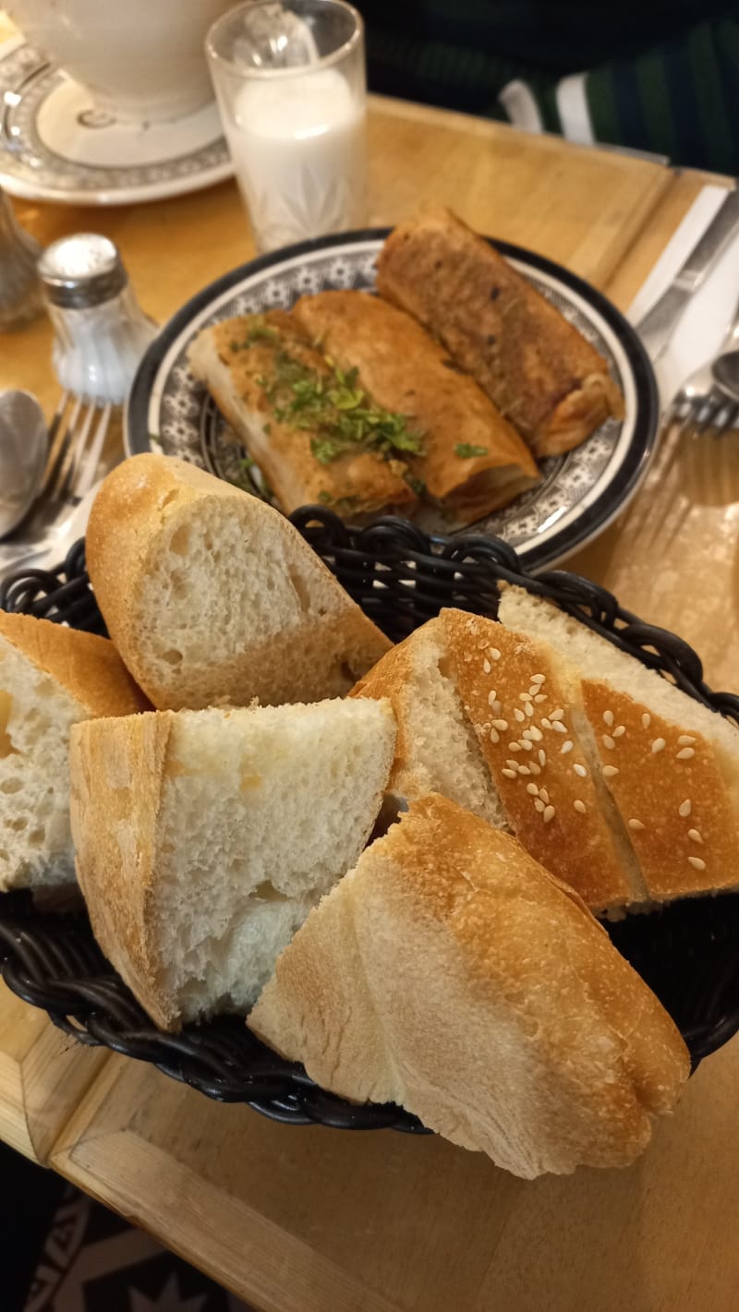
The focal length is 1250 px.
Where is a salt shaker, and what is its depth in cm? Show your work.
Position in the image: (93, 318)
Endpoints: (77, 234), (115, 404)
Span in the image = sqrt((115 - 77)**2 + (404 - 234)**2) = 174 px
Physical span ~ 7.2 cm
Distance from the camera = focal length * physical span / span in the image = 1250 * 7.2 / 174 = 51.7 cm
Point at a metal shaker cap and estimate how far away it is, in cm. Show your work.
Position in the image: (81, 270)
Endpoints: (40, 276), (122, 265)
Span in the image = sqrt((122 - 40)**2 + (276 - 265)**2) = 83 px
Physical span ~ 3.4 cm
Distance from the camera = focal length * physical span / span in the image = 1250 * 3.4 / 83 = 51.2 cm
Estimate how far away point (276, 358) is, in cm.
51.2
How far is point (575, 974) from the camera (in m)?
0.30
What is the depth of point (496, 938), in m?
0.30
